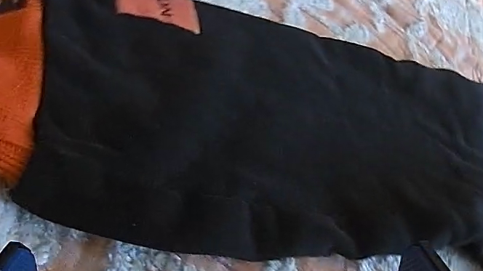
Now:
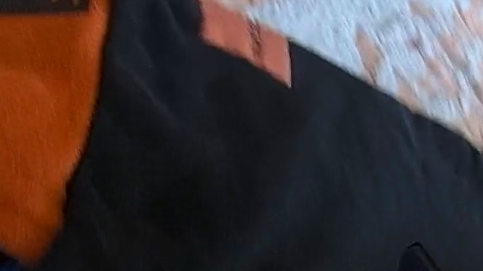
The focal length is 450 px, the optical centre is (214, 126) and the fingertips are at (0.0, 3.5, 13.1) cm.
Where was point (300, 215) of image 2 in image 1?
[222, 127]
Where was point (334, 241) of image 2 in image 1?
[257, 145]
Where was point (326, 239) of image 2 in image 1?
[249, 144]
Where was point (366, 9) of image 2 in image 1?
out of view
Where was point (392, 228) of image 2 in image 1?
[313, 131]
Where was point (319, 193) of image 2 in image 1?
[237, 109]
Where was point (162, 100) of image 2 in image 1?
[93, 58]
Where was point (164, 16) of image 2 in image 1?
[86, 0]
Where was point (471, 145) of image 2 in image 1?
[387, 57]
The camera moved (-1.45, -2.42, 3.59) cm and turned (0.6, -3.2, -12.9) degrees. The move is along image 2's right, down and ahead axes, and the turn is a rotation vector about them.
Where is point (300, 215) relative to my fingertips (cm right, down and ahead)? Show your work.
In image 1: (222, 127)
Lens distortion: small
With the camera's turn undone = (222, 127) rotated by (-0.6, 3.2, 12.9) degrees = (246, 136)
Shift in y = 136 - 215 = -79 px
Pixels from centre = 136 - 126 = 10 px
Depth = (focal length × move down - pixels from centre × move ahead) / shift = (450 × (-2.42) - 10 × 3.59) / (-79) = (-1089 - 35.9) / (-79) = -1124.9 / (-79) = 14.2 cm
Right of the camera = (x - centre x) × depth / focal length = (300 - 214) × 14.2 / 450 = 2.7 cm
Down from the camera = (y - centre y) × depth / focal length = (215 - 126) × 14.2 / 450 = 2.8 cm
From the fingertips = (right, down, depth) - fingertips = (2.7, 2.8, 14.2) - (0.0, 3.5, 13.1) = (2.7, -0.7, 1.1) cm
Between the fingers? maybe
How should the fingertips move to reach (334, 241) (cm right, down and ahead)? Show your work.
In image 1: (257, 145)
Lens distortion: too large to triangulate
Depth by eye ≈ 14.0 cm
Right of the camera ≈ 3.9 cm
Down from the camera ≈ 3.8 cm
From the fingertips = (right, down, depth) - fingertips = (3.9, 3.8, 14.0) - (0.0, 3.5, 13.1) = (3.9, 0.3, 0.9) cm
Between the fingers? maybe
